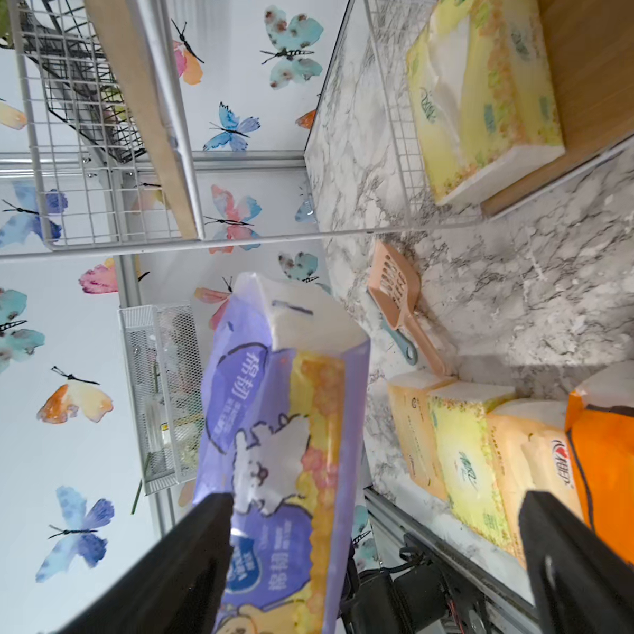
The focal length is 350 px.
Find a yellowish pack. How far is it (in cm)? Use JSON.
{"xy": [479, 77], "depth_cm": 22.4}
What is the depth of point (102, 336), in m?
0.677
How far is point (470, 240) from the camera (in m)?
0.348
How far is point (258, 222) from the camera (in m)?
0.811
